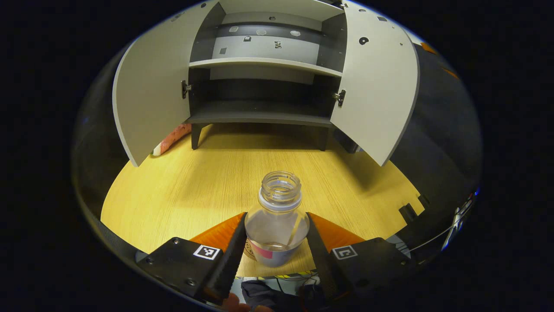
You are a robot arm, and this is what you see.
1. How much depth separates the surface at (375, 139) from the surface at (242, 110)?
5.8 inches
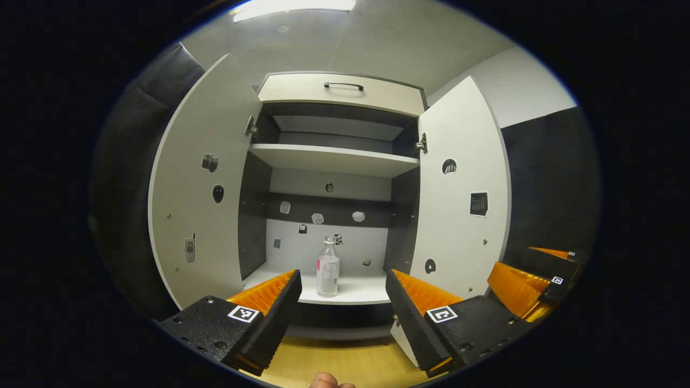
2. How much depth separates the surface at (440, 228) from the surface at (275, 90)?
3.7 inches
